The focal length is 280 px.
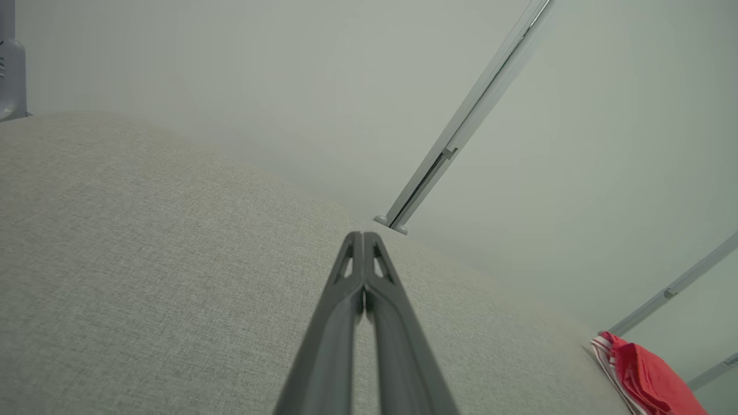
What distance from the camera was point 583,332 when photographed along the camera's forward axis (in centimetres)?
54.7

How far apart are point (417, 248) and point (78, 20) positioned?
0.830m

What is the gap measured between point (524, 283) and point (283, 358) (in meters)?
0.942

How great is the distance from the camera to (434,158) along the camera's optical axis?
2.382ft

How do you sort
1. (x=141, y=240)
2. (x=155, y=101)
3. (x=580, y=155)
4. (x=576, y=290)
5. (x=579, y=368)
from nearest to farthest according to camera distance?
(x=141, y=240)
(x=579, y=368)
(x=155, y=101)
(x=580, y=155)
(x=576, y=290)

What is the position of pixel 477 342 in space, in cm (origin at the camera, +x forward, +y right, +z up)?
(32.8, 12.6, -14.1)

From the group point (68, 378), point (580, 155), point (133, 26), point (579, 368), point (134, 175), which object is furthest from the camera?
point (580, 155)

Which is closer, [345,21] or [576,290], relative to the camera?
[345,21]

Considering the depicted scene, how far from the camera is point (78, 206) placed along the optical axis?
0.209 meters

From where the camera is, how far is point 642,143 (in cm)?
71.4

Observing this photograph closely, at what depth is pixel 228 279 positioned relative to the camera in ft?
0.733

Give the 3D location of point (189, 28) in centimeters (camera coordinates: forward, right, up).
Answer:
(56.1, -37.4, 40.1)

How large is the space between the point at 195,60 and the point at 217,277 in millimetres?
598

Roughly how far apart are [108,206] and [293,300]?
171 mm

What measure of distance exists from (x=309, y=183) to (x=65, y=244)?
0.572 meters

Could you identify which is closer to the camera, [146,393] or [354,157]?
[146,393]

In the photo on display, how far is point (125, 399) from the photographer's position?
13.9 cm

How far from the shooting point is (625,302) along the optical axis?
39.09 inches

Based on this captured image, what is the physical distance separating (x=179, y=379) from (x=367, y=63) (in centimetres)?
64.0

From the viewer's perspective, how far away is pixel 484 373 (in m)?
0.290

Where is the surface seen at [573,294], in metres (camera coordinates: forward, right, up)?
(0.967, 0.714, -0.257)

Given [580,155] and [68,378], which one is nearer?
[68,378]

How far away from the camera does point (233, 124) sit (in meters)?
0.661
